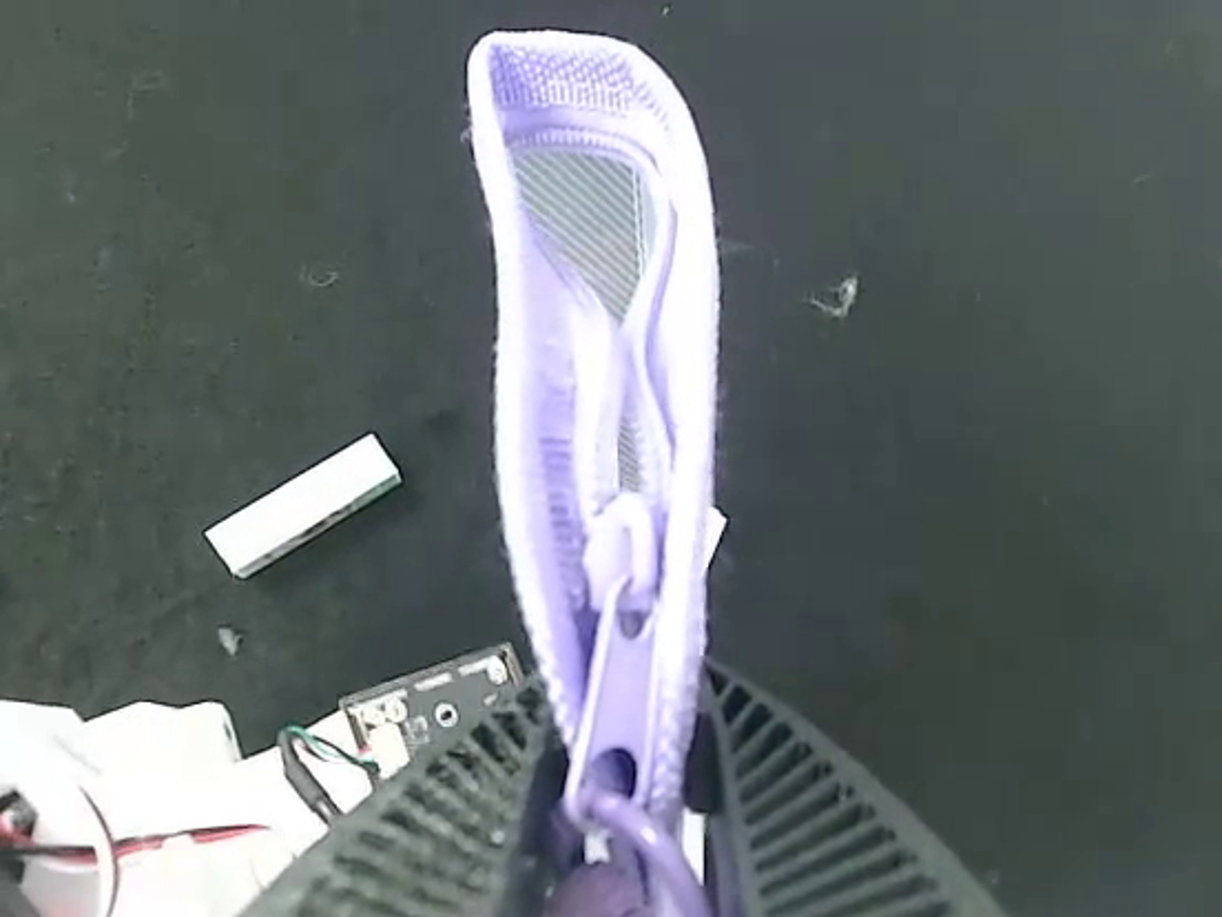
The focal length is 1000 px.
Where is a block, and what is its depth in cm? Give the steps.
Location: (302, 501)
Endpoints: (219, 558), (391, 456)
Apparent size = sqrt((391 - 219)**2 + (558 - 456)**2) = 200 px
True size ~ 6.0 cm
Distance from the camera = focal length * true size / apparent size = 1000 * 6.0 / 200 = 30.0 cm
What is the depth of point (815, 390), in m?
0.36
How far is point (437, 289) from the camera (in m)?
0.35
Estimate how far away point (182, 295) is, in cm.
33.9
